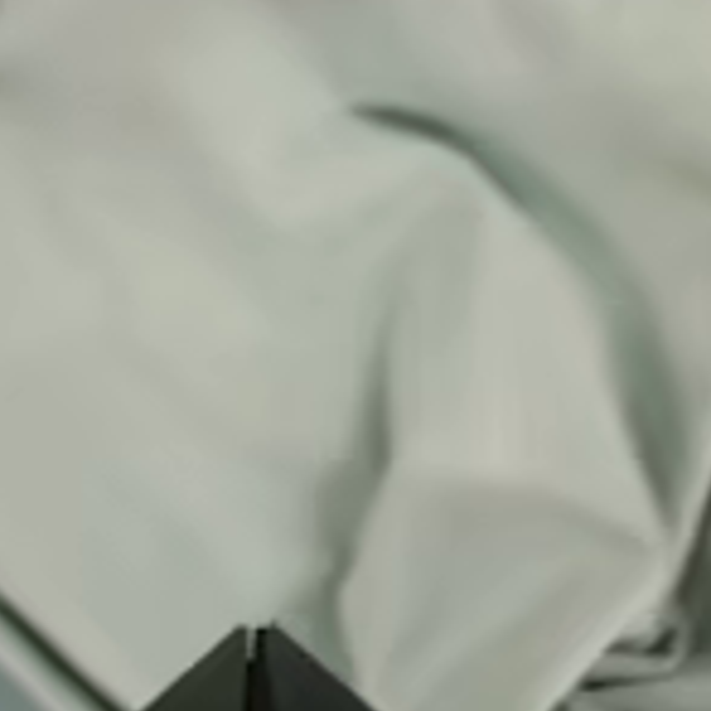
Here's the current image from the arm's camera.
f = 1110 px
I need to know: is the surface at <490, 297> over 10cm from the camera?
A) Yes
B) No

A

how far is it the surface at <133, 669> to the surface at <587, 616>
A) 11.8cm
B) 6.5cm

A

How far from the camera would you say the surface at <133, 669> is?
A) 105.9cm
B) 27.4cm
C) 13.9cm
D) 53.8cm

B

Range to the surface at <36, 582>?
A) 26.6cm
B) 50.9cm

A

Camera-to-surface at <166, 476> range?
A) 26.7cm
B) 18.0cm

A

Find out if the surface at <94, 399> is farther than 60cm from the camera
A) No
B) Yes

A

